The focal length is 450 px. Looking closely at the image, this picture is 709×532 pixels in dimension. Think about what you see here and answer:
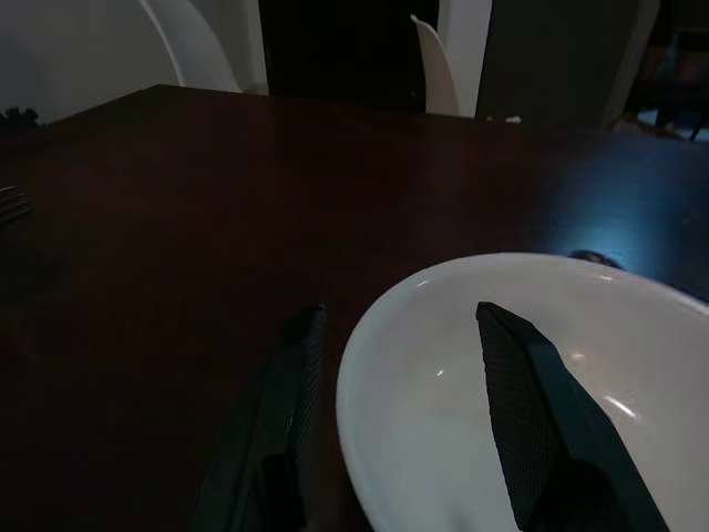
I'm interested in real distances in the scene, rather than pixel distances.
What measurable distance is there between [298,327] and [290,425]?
2.7 centimetres

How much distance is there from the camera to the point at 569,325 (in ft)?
0.574

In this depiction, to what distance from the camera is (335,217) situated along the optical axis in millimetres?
301

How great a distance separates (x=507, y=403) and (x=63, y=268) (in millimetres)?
254

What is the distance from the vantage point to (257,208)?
12.24 inches

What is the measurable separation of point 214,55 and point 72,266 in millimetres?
1036

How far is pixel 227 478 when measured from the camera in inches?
2.59

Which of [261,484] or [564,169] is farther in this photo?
[564,169]

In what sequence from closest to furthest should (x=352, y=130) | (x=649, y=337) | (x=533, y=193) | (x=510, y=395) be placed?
(x=510, y=395) → (x=649, y=337) → (x=533, y=193) → (x=352, y=130)

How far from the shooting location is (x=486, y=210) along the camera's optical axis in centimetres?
31.2

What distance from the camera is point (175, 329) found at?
212mm

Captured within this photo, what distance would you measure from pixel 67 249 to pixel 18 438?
13.6cm

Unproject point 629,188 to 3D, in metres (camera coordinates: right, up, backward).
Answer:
(0.206, 0.057, -0.340)

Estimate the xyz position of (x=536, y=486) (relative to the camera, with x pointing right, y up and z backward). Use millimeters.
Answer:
(30, -36, -75)

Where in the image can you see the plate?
[442, 410]

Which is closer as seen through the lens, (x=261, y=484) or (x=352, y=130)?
(x=261, y=484)

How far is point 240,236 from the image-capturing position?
0.922 feet

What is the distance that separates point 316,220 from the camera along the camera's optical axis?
0.982 feet
